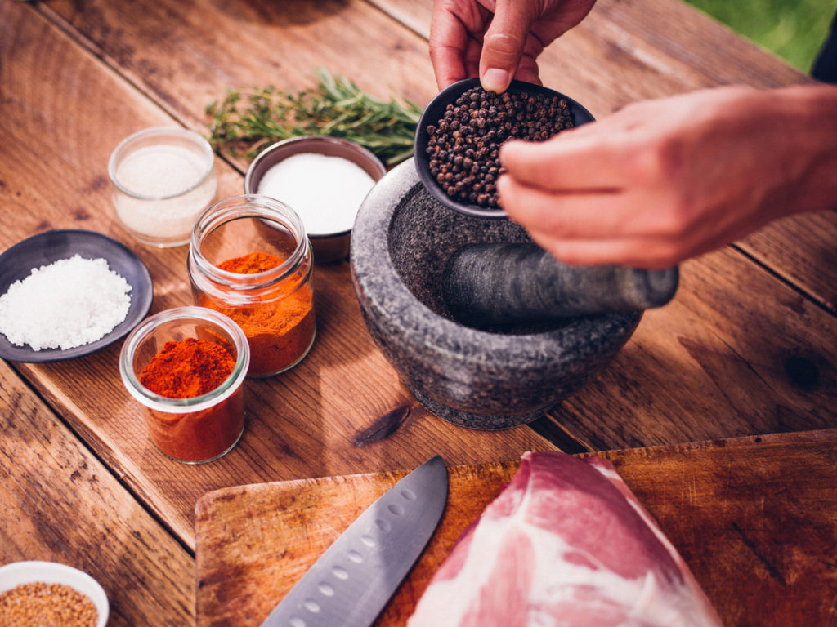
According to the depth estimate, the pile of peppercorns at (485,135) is 43.4 centimetres from the camera.
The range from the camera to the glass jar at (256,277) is 44.5 centimetres.
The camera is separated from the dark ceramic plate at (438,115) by 44.8 centimetres.
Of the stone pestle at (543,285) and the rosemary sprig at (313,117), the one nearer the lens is the stone pestle.
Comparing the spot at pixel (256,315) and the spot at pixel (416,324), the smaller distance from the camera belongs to the spot at pixel (416,324).
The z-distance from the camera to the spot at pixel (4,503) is 44.9 centimetres.
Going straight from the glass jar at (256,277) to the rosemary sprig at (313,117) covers 20.5 centimetres.
